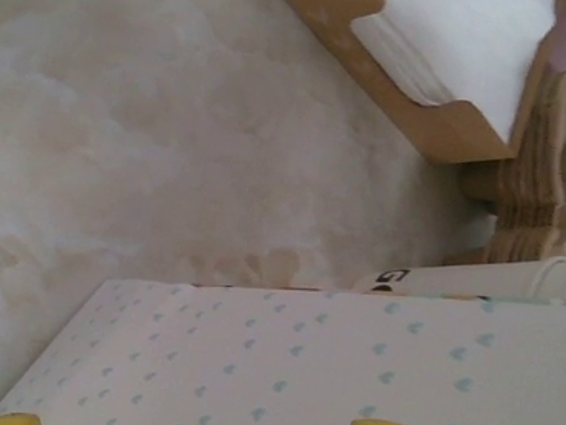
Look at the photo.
The distance between the lens and the spot at pixel column 230, row 20 is 31.3 cm.
The distance between the lens and the spot at pixel column 212, row 131 is 30.2 cm.
The distance between the lens and the spot at pixel column 171, row 31 is 28.6 cm.
